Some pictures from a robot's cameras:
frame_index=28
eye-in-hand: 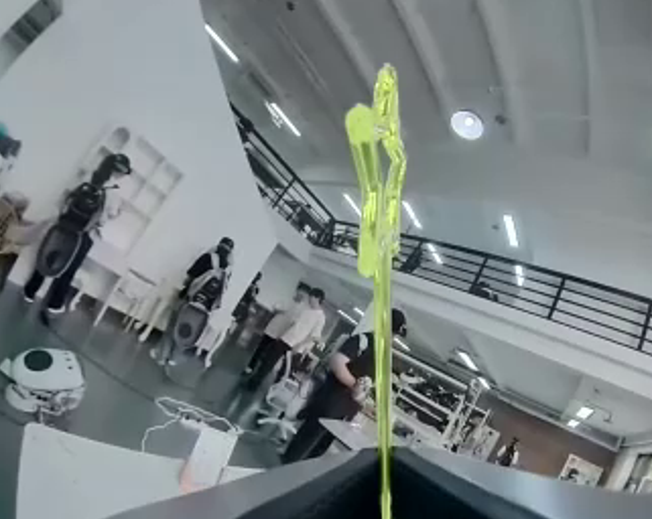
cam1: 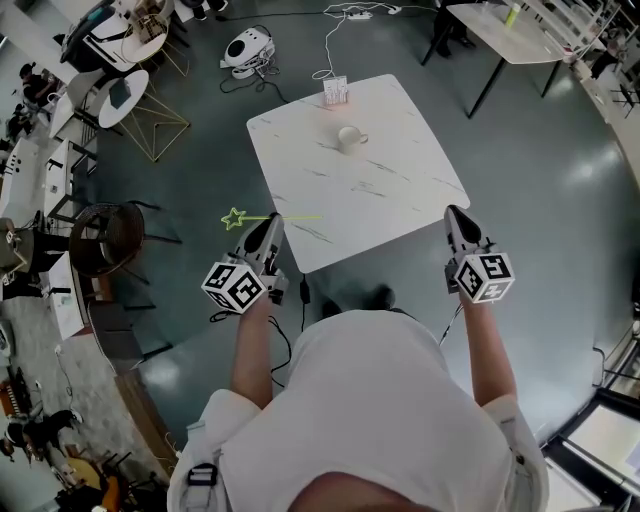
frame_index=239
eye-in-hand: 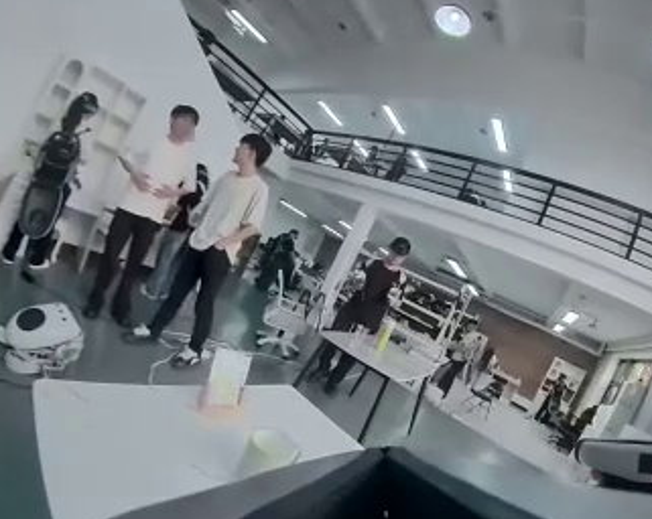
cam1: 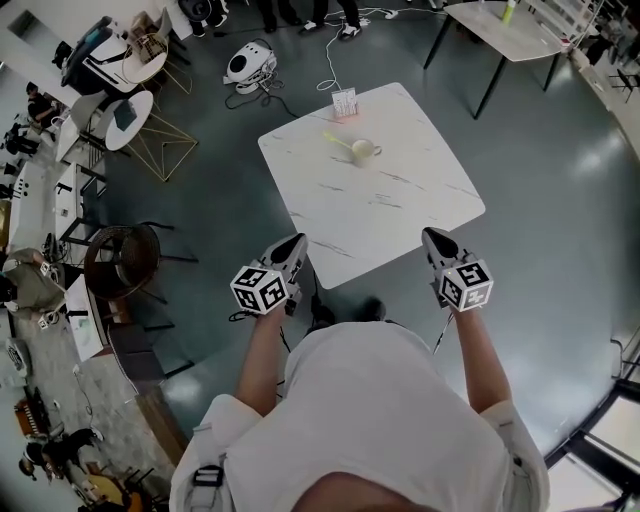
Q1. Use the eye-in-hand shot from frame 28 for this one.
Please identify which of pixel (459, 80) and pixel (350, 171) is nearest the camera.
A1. Between pixel (350, 171) and pixel (459, 80), the nearer to the camera turns out to be pixel (459, 80).

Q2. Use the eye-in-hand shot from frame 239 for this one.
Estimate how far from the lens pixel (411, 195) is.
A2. The distance between the lens and pixel (411, 195) is 4.5 metres.

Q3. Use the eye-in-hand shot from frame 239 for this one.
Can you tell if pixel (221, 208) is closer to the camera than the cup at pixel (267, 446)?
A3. Nope

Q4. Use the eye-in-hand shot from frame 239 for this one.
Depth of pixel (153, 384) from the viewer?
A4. Along the camera's viewing axis, pixel (153, 384) is 1.8 metres out.

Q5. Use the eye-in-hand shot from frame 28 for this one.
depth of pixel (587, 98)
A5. The depth of pixel (587, 98) is 3.6 metres.

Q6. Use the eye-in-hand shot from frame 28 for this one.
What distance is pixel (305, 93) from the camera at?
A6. The depth at pixel (305, 93) is 7.5 metres.

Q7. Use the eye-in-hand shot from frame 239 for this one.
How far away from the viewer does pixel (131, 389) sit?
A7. Seen from the camera, pixel (131, 389) lies at a depth of 0.6 metres.

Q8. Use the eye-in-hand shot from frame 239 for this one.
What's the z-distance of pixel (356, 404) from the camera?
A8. Looking through the camera, pixel (356, 404) is about 2.8 metres away.

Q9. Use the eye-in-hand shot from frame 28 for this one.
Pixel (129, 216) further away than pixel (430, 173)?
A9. Nope

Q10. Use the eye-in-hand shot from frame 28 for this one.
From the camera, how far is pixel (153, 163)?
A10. The depth at pixel (153, 163) is 3.3 metres.

